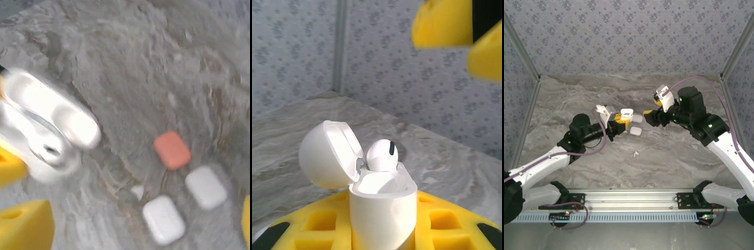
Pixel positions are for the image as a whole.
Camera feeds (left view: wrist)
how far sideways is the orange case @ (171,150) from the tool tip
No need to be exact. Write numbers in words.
four centimetres right
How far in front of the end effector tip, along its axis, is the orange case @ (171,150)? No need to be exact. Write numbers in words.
thirty centimetres
